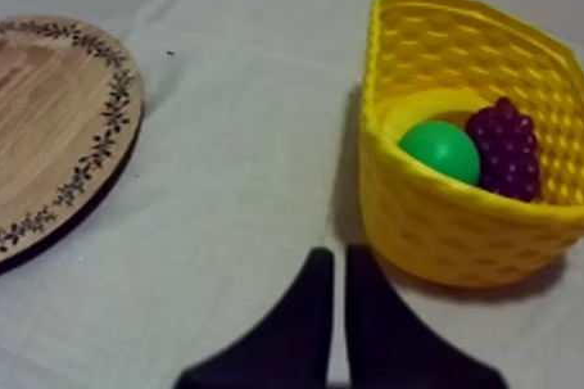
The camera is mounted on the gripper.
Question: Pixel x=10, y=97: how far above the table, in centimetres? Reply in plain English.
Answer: It's 0.0cm up.

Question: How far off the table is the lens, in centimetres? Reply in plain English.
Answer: The camera is at 27.3cm.

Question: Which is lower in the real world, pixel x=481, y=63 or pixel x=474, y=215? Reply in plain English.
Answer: Pixel x=481, y=63 is lower.

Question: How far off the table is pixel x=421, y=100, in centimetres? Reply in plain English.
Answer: Its height is 3.4cm.

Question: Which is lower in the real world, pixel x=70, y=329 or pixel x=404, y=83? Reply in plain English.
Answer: It's pixel x=70, y=329.

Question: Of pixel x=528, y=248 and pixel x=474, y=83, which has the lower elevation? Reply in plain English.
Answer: It's pixel x=474, y=83.

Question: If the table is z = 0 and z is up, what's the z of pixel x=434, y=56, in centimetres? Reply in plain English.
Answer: Its height is 5.3cm.

